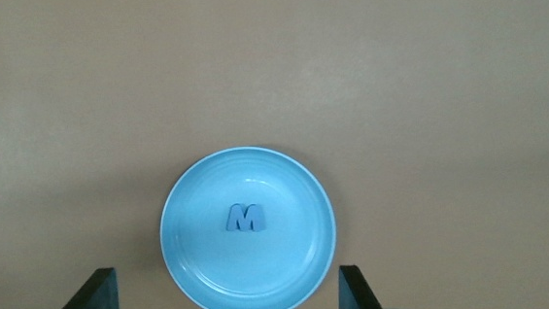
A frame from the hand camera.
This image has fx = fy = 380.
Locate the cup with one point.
Cup not visible
